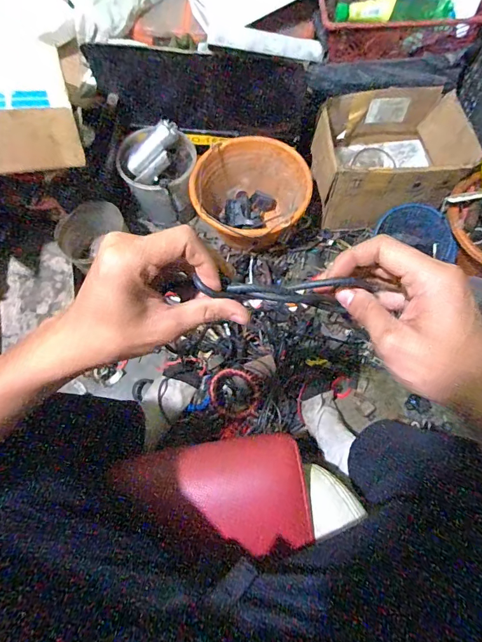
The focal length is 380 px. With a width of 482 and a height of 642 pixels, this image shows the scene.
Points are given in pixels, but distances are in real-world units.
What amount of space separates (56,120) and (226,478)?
0.646 m

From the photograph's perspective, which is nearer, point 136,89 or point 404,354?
point 404,354

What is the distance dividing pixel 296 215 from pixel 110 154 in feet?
1.429

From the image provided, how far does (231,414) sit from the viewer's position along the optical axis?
73.2 cm

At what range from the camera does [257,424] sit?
71.8 centimetres

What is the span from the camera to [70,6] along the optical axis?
80.0cm

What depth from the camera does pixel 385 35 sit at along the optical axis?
79.1 centimetres

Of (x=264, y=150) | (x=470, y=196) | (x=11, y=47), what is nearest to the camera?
(x=11, y=47)

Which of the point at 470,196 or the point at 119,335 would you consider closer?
the point at 119,335

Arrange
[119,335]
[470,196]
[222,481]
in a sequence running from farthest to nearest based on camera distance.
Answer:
1. [470,196]
2. [222,481]
3. [119,335]

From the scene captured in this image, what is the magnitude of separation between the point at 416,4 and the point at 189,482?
98.6cm

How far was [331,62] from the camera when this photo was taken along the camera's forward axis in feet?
2.709

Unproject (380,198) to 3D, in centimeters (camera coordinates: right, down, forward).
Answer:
(30.9, -27.1, 83.2)

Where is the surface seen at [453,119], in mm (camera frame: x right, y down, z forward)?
(456, -434, 807)

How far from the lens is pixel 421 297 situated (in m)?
0.225

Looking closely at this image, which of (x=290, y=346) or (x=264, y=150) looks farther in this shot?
(x=264, y=150)

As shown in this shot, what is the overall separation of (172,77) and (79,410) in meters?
0.691

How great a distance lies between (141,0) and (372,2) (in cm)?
47.2

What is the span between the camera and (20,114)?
61.6 cm

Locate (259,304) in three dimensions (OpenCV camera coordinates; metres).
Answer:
(0.039, -0.036, 0.811)

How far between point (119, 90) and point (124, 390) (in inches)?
24.59

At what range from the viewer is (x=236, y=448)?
1.940 ft

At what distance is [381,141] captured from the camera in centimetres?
92.0
